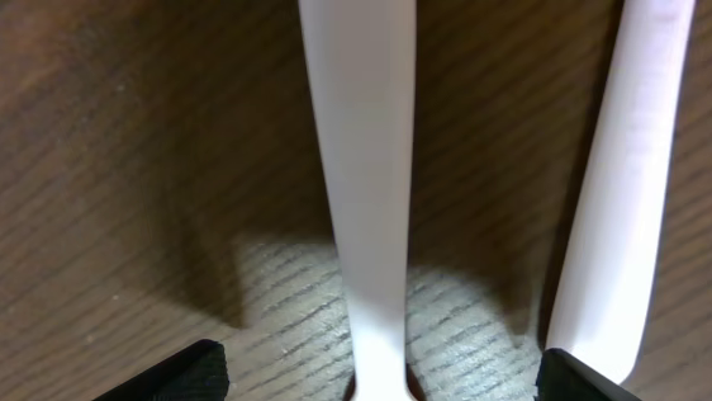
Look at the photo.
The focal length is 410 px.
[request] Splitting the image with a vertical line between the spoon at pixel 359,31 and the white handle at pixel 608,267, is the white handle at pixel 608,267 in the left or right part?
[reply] Right
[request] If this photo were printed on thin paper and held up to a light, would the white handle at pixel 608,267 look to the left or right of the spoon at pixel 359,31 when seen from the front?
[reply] Right
